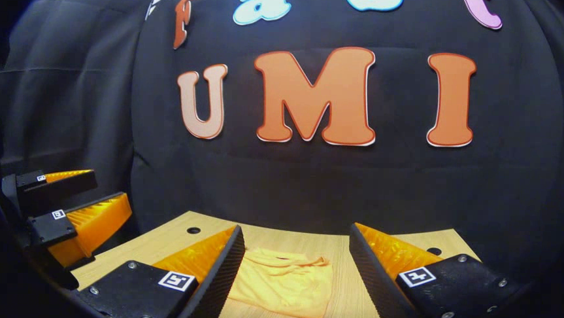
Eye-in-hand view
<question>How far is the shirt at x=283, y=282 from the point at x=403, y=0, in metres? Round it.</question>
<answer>0.93 m</answer>
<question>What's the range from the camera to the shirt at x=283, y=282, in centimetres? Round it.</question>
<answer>44 cm</answer>
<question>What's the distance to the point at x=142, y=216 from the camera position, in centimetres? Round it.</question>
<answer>80 cm</answer>
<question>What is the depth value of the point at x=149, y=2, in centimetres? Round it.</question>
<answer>62 cm</answer>
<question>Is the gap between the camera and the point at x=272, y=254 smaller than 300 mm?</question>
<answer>no</answer>
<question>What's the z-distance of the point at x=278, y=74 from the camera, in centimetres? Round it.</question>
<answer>56 cm</answer>
